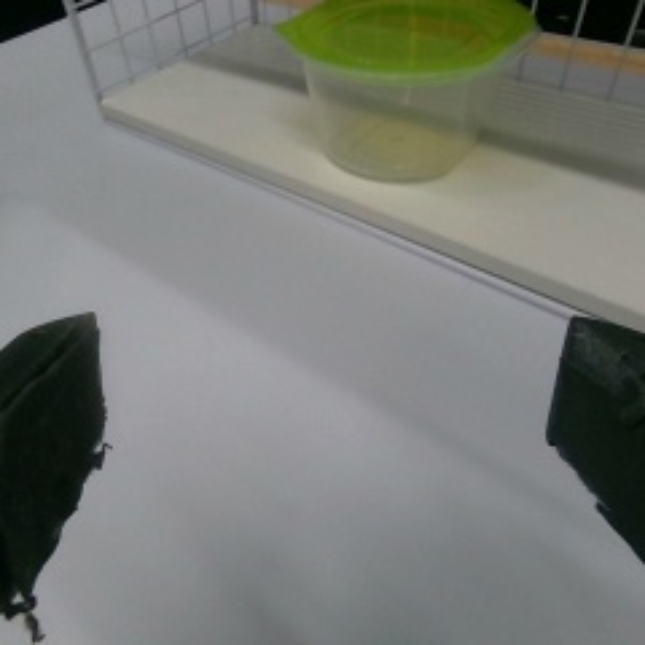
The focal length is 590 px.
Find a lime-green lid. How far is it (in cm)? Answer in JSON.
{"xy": [374, 36], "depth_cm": 26.6}
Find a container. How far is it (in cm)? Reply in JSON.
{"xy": [404, 57], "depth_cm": 24.1}
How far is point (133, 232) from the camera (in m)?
0.299
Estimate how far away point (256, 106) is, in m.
0.355
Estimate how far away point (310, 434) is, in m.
0.205
